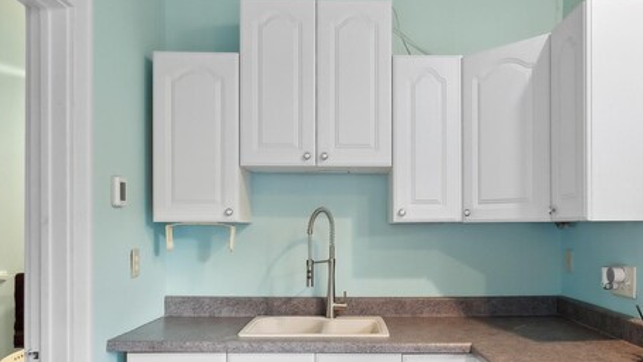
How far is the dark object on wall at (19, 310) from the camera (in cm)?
234.2
